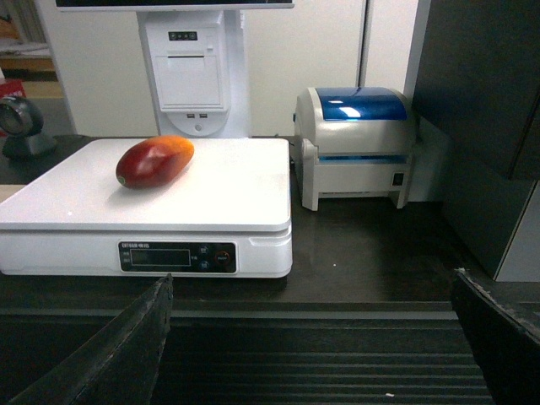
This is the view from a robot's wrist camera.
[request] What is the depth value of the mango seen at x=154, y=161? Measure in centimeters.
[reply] 41.5cm
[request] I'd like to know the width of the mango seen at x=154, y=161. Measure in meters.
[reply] 0.063m
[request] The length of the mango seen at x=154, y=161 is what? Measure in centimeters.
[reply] 10.5cm
